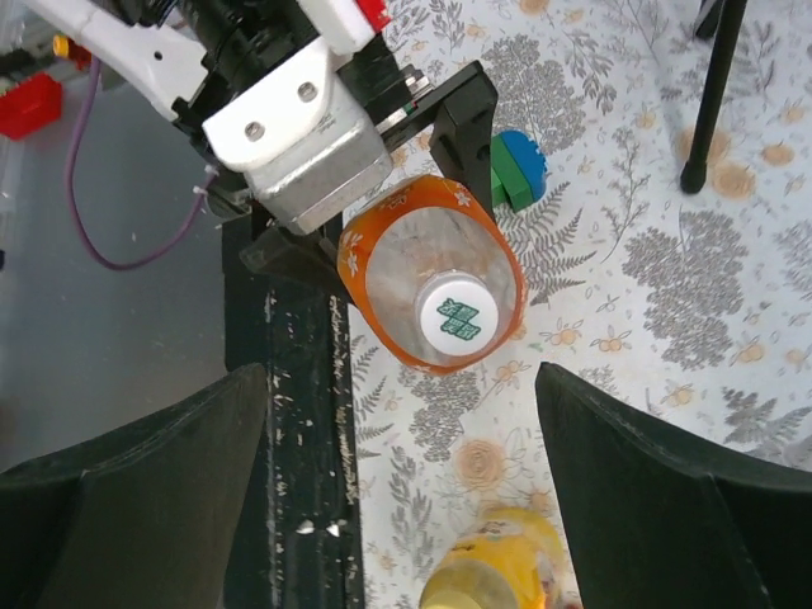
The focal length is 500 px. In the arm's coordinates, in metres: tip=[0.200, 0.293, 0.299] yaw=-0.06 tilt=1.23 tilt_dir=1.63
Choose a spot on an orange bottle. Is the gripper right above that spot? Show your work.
Orange bottle: at (452, 322)
Going straight down, the gripper lands at: (514, 445)
Gap right in the image ≈ 0.009 m (measured parallel to the ground, though from here the point appears left of the landing spot)
Gap up in the image ≈ 0.025 m
Image right, in the arm's axes = (cos(yaw), sin(yaw)) = (cos(-0.06), sin(-0.06)) = (0.998, -0.060)
Image up, in the arm's axes = (-sin(yaw), cos(yaw)) = (0.060, 0.998)
Move = gap right × image right + gap up × image up = 0.009 × (0.998, -0.060) + 0.025 × (0.060, 0.998) = (0.010, 0.024) m
Goal = tip + move = (0.200, 0.293) + (0.010, 0.024) = (0.210, 0.317) m
Length of the move = √(0.010² + 0.024²) = 0.026 m
Lined up (within 0.02 m)? 0.026 ≥ 0.02, so no
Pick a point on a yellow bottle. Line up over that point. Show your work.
Yellow bottle: at (503, 565)
Going straight down, the gripper lands at: (514, 445)
Gap right in the image ≈ 0.009 m (measured parallel to the ground, though from here the point appears left of the landing spot)
Gap up in the image ≈ -0.067 m
Image right, in the arm's axes = (cos(yaw), sin(yaw)) = (cos(-0.06), sin(-0.06)) = (0.998, -0.060)
Image up, in the arm's axes = (-sin(yaw), cos(yaw)) = (0.060, 0.998)
Move = gap right × image right + gap up × image up = 0.009 × (0.998, -0.060) + (-0.067) × (0.060, 0.998) = (0.005, -0.067) m
Goal = tip + move = (0.200, 0.293) + (0.005, -0.067) = (0.205, 0.226) m
Length of the move = √(0.005² + (-0.067)²) = 0.067 m
Lined up already (within 0.02 m)? 0.067 ≥ 0.02, so no
